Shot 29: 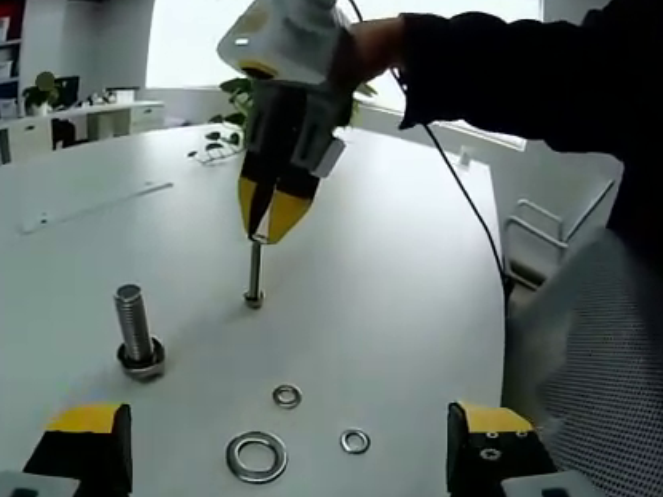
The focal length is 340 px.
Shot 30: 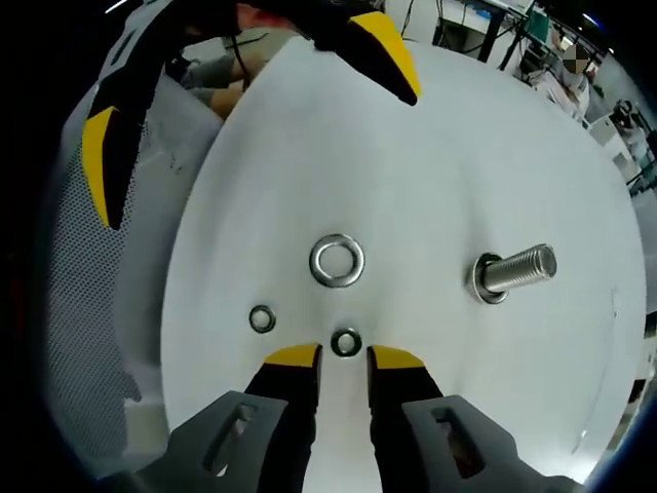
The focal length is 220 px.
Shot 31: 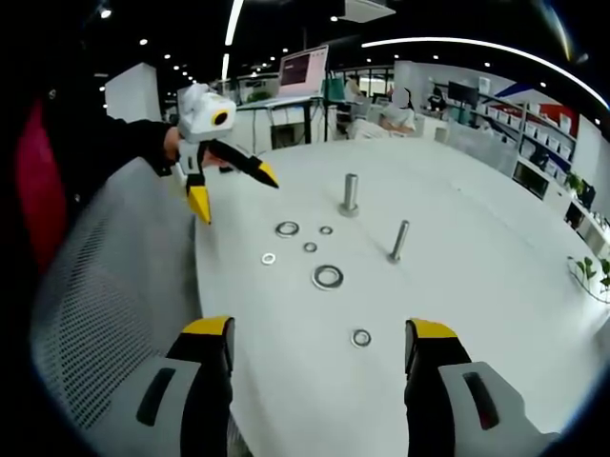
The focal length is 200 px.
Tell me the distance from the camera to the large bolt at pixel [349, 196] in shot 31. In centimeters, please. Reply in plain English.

It's 30.2 centimeters away.

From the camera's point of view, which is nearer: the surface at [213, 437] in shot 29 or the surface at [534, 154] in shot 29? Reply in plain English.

The surface at [213, 437] in shot 29 is closer.

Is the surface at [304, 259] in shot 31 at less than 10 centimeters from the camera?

no

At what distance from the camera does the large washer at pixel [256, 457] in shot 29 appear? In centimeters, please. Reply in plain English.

About 16.5 centimeters.

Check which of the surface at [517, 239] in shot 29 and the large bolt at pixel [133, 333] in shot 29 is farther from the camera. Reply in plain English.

the surface at [517, 239] in shot 29

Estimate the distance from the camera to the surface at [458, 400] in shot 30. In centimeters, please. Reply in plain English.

5.0 centimeters from the camera.

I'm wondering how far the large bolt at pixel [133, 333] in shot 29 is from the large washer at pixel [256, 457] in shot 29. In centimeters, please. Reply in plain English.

Looks like 10.8 centimeters.

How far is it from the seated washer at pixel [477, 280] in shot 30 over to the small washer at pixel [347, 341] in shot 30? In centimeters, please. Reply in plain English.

~9.2 centimeters

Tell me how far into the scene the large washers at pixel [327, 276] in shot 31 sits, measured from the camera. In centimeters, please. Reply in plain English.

Looks like 22.8 centimeters.

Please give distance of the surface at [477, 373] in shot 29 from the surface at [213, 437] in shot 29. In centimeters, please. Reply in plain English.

Around 22.3 centimeters.

